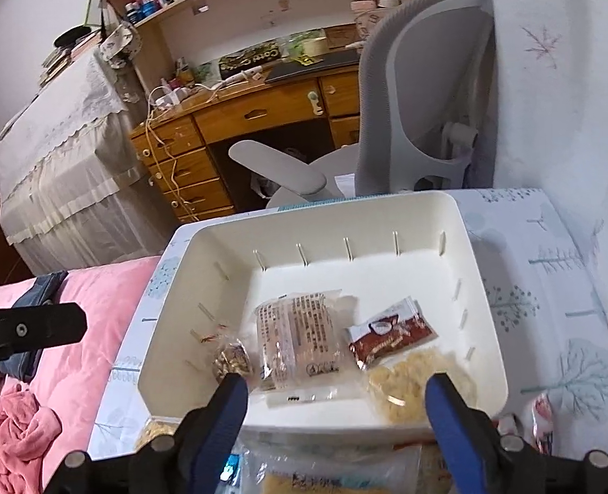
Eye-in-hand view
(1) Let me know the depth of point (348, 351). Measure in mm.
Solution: Approx. 310 mm.
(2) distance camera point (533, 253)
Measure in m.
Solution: Approx. 0.343 m.
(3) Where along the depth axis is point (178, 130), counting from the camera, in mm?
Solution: Approx. 1189 mm.
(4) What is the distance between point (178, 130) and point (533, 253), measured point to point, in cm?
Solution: Approx. 125.8 cm.
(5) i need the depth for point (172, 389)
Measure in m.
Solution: Approx. 0.299 m.
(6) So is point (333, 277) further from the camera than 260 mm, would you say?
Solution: Yes.
